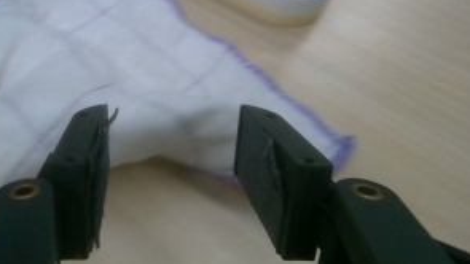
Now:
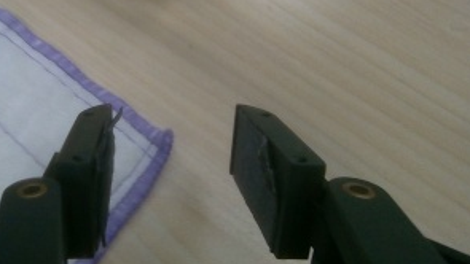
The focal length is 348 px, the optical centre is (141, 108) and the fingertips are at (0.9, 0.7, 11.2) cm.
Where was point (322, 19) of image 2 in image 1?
[415, 49]
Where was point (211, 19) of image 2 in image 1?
[336, 48]
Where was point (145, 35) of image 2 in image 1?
[293, 57]
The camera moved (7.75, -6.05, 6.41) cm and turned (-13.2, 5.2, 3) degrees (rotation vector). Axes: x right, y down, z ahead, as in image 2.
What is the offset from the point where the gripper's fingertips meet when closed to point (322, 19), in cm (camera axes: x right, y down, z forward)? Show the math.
In image 1: (415, 49)
Lens distortion: small
Without the rotation = (415, 49) rotated by (13.2, -5.2, -3) degrees = (379, -45)
Disparity in y = -45 − 19 = -64 px
Pixels from centre = -45 − 108 = -153 px
Depth = (focal length × move down − pixels from centre × move ahead) ÷ disparity = (348 × (-6.05) − (-153) × 6.41) ÷ (-64) = (-2105.4 − (-980.73)) ÷ (-64) = -1124.67 ÷ (-64) = 17.6 cm
Right of the camera = (x − centre x) × depth ÷ focal length = (322 − 141) × 17.6 ÷ 348 = 9.2 cm
Down from the camera = (y − centre y) × depth ÷ focal length = (19 − 108) × 17.6 ÷ 348 = -4.5 cm
From the fingertips = (right, down, depth) − fingertips = (9.2, -4.5, 17.6) − (0.9, 0.7, 11.2) = (8.3, -5.2, 6.4) cm
Between the fingers? no
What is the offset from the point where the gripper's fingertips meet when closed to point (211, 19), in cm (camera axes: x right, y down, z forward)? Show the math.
In image 1: (336, 48)
Lens distortion: small
Without the rotation = (336, 48) rotated by (13.2, -5.2, -3) degrees = (303, -45)
Disparity in x = 303 − 211 = 92 px
Pixels from centre = 303 − 141 = 162 px
Depth = (focal length × move right − pixels from centre × move ahead) ÷ disparity = (348 × 7.75 − 162 × 6.41) ÷ 92 = (2697 − 1038.42) ÷ 92 = 1658.58 ÷ 92 = 18.0 cm
Right of the camera = (x − centre x) × depth ÷ focal length = (211 − 141) × 18.0 ÷ 348 = 3.6 cm
Down from the camera = (y − centre y) × depth ÷ focal length = (19 − 108) × 18.0 ÷ 348 = -4.6 cm
From the fingertips = (right, down, depth) − fingertips = (3.6, -4.6, 18.0) − (0.9, 0.7, 11.2) = (2.7, -5.3, 6.8) cm
Between the fingers? no
